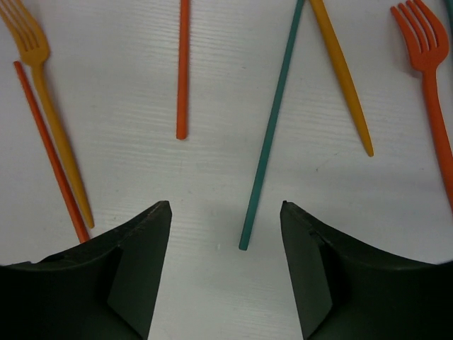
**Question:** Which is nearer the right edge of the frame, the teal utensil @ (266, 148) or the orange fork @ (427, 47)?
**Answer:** the orange fork

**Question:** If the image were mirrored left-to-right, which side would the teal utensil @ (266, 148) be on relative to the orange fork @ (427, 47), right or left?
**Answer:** right

